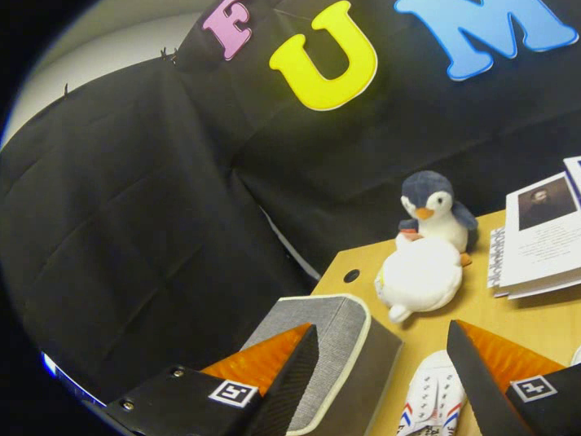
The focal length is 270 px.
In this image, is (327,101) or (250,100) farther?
(250,100)

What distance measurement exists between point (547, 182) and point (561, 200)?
91 millimetres

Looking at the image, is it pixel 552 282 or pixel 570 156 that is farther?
pixel 570 156

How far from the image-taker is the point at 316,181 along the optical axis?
91.4 centimetres

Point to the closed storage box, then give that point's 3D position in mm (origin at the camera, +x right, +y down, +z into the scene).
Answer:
(335, 362), at (42, 215, 300)

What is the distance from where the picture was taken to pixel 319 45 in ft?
1.981

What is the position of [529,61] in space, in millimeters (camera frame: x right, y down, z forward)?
(446, -399, 292)

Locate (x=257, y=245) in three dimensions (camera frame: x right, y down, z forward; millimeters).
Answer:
(-155, 139, 1203)

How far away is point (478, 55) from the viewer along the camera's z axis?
36.7cm

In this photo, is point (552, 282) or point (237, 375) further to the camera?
point (552, 282)

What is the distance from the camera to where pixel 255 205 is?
1246 millimetres

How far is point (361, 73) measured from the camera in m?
0.577

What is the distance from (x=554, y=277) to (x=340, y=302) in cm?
31.7

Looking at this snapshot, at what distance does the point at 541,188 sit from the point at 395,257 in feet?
1.152

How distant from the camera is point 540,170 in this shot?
409 mm

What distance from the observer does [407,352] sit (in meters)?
0.388

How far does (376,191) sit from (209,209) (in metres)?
0.721

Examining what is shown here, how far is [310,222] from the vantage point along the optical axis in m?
1.070
